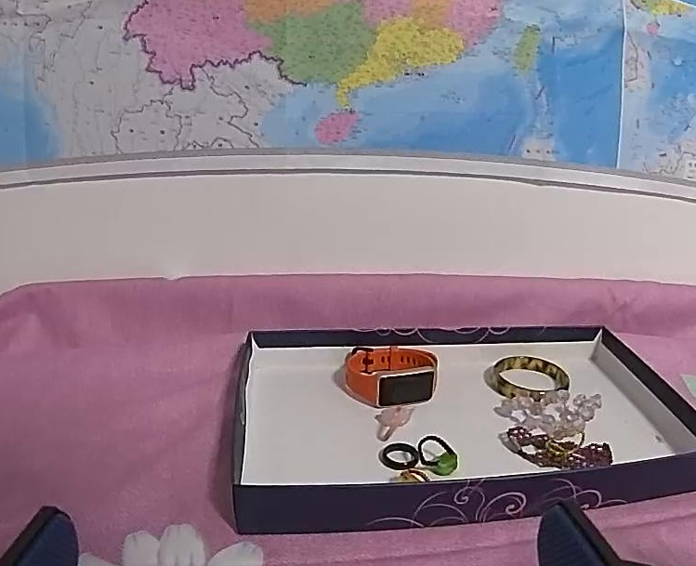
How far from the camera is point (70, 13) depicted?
431 mm

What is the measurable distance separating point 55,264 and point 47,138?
12.2 centimetres

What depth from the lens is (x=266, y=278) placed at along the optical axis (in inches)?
20.14

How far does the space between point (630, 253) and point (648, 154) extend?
105 millimetres

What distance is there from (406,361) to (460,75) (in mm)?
256

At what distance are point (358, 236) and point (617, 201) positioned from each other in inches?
10.50

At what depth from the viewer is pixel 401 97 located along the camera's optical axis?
485 mm

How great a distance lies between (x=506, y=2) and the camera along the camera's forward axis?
46.2 centimetres

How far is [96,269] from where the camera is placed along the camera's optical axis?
50.5 centimetres

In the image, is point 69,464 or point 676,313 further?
point 676,313

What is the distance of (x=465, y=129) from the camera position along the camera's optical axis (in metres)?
0.498

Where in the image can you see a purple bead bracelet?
[558,449]

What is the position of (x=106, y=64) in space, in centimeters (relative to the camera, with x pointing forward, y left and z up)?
(45.0, 20.8, 19.9)

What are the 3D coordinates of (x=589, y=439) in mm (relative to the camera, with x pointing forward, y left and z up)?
(352, -165, -101)

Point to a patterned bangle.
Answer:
(530, 376)

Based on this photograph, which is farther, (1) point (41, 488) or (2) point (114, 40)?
(2) point (114, 40)

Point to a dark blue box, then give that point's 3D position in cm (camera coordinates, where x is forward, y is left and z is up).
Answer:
(474, 502), at (26.9, -6.5, -10.9)

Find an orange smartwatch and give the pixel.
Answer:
(392, 376)

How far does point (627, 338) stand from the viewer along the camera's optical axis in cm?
48.4

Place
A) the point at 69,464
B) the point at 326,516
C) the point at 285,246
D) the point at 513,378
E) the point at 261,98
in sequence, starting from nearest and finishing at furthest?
the point at 326,516 → the point at 69,464 → the point at 513,378 → the point at 261,98 → the point at 285,246

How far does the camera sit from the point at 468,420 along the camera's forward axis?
0.369m
